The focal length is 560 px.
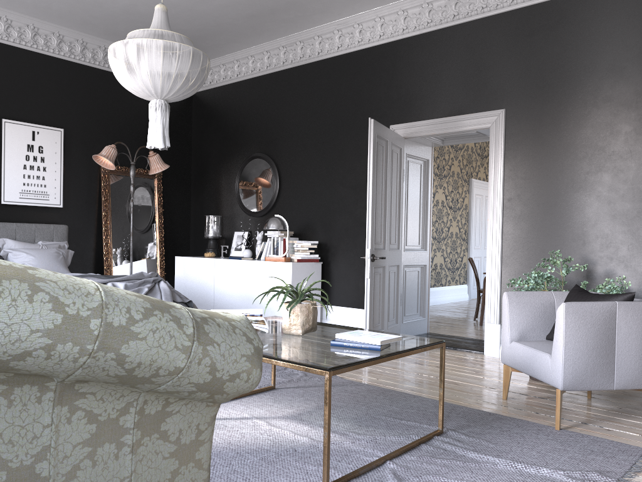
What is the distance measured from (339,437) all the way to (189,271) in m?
5.30

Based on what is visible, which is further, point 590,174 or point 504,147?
point 504,147

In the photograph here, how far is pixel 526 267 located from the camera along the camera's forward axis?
5.53m

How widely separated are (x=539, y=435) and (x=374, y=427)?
38.6 inches

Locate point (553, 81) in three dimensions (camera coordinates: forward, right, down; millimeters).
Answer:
(5358, 2239, -1645)

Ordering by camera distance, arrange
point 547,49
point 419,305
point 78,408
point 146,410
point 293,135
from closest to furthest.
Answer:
point 78,408 < point 146,410 < point 547,49 < point 419,305 < point 293,135

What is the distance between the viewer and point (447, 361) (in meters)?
5.44

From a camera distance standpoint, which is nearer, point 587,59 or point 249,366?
point 249,366

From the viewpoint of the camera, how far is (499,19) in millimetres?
5706

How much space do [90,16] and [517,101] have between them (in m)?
5.27

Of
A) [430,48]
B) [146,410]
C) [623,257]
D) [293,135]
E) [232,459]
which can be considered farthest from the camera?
[293,135]

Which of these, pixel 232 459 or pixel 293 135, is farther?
pixel 293 135

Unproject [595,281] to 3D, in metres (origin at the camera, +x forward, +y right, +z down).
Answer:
(5.11, 2.52, 0.27)

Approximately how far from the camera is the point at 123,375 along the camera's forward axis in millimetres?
1160

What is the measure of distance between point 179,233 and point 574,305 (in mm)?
6775

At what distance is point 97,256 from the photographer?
791 centimetres

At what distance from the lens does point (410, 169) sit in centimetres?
671

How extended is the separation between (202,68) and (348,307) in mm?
3606

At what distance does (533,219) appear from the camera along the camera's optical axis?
5478 millimetres

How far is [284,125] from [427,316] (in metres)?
3.23

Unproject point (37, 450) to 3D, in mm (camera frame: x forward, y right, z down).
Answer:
(1185, -605, 422)

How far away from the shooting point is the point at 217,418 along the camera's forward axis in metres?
3.52

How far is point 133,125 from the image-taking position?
8279 mm
